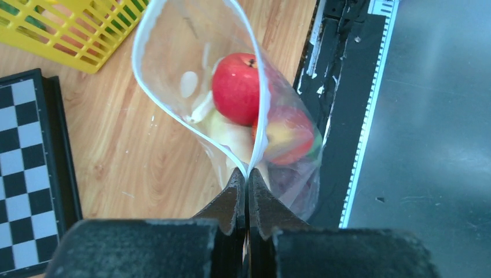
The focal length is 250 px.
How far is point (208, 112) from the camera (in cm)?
24.1
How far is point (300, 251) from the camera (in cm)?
3.2
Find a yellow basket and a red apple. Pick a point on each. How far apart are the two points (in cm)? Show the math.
Yellow basket: at (72, 31), depth ≈ 33.3 cm
Red apple: at (235, 76), depth ≈ 23.2 cm
Gap in the image plane ≈ 24.2 cm
Depth gap = 33.3 - 23.2 = 10.1 cm
Distance = √(gap in the image plane² + depth gap²) = √(24.2² + 10.1²) = 26.2 cm
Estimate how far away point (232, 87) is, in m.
0.233
